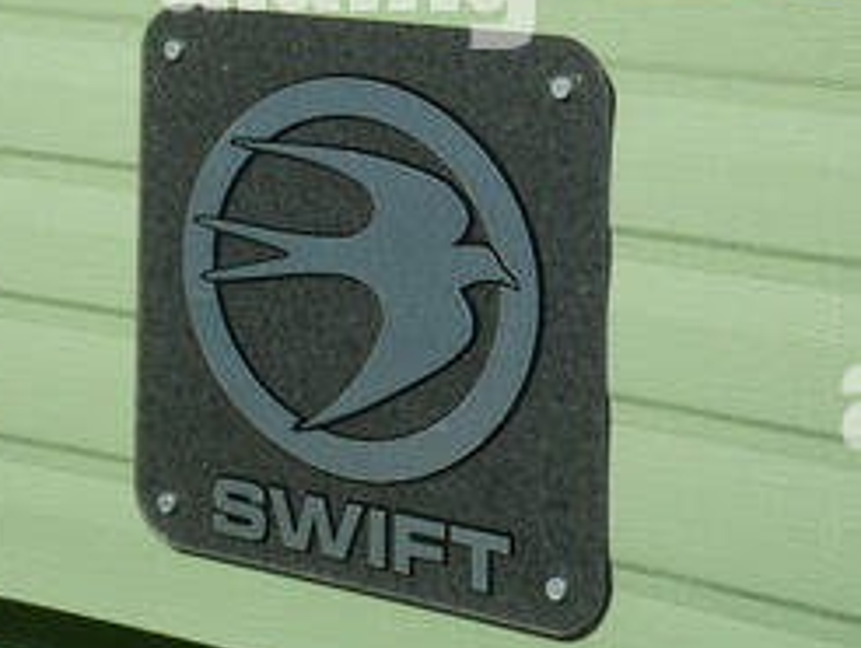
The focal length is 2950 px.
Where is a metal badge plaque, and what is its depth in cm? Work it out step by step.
Location: (376, 313)
Opposite edges: (299, 19), (467, 614)
Span in the image = √((467 − 299)² + (614 − 19)²) = 618 px
Physical span ≈ 41.0 cm
Depth = focal length × physical span / span in the image = 2950 × 41.0 / 618 = 195.7 cm
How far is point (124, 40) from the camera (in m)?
2.053
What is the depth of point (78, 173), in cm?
207.6
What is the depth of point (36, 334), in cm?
210.2
